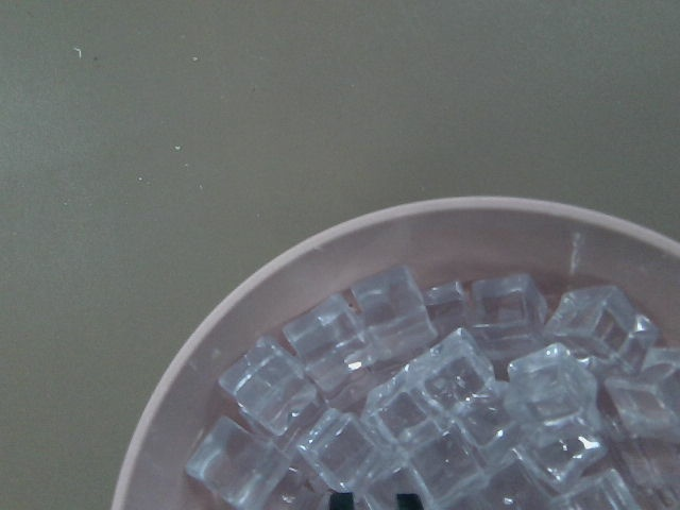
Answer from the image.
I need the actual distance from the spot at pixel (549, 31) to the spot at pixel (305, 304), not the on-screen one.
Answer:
183 mm
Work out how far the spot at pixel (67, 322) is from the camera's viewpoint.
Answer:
250 mm
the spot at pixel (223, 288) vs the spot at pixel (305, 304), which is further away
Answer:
the spot at pixel (223, 288)
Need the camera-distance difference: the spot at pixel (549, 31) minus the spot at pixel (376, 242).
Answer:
93 mm
